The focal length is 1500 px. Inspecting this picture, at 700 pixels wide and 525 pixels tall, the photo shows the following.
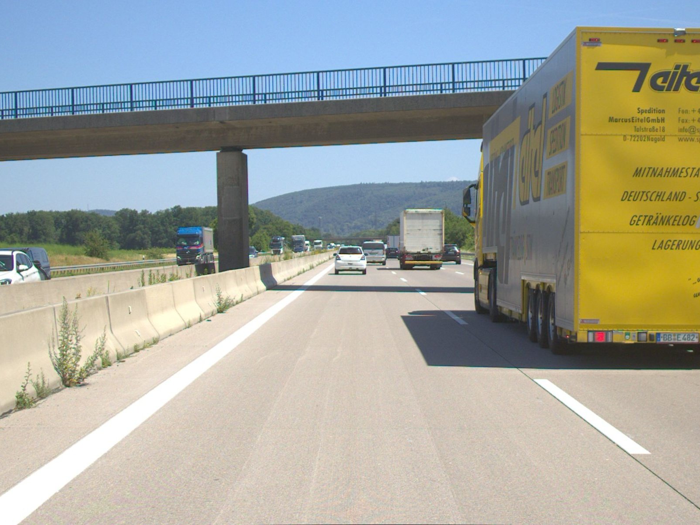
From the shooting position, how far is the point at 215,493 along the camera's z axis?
9.12 m

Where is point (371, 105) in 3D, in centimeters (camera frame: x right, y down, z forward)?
(72, -517, 4970)

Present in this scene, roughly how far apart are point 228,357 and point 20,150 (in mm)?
38672

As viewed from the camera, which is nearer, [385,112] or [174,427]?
[174,427]

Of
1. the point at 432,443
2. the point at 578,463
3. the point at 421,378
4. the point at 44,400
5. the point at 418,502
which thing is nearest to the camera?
the point at 418,502

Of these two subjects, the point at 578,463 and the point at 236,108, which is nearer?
the point at 578,463

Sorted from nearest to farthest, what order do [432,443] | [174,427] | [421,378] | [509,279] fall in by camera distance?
[432,443] → [174,427] → [421,378] → [509,279]

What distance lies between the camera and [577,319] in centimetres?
1862

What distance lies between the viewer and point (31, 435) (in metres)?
11.8

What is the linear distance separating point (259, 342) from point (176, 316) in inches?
110

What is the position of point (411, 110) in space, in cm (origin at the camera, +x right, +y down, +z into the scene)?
(204, -502, 4972)

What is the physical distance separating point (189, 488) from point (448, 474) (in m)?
1.73

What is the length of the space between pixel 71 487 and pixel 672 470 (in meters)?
3.98

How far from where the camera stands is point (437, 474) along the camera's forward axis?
32.8 feet

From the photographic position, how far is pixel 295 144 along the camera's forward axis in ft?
179

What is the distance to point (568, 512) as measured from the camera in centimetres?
848

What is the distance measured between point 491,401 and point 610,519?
20.1 feet

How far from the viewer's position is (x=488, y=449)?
436 inches

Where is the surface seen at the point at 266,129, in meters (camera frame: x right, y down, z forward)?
(-2.92, -4.65, 52.66)

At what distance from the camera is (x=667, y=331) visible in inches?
667

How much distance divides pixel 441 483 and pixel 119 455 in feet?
8.30

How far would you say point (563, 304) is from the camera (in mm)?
20813

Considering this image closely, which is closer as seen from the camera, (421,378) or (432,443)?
(432,443)
